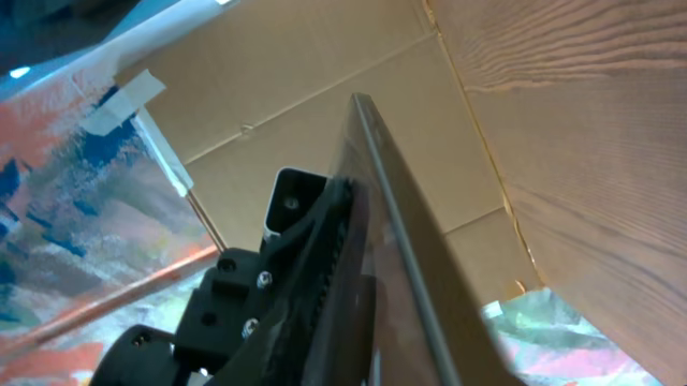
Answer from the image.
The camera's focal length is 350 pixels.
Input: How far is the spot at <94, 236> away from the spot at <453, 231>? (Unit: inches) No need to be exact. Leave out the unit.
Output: 30
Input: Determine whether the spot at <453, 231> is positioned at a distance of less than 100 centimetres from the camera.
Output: yes
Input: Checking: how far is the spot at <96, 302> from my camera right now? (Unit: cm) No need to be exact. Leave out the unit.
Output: 78
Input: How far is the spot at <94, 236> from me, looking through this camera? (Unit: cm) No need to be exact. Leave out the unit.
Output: 74
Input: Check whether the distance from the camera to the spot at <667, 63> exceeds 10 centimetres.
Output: yes
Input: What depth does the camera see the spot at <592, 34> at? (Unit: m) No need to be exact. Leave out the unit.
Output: 0.30
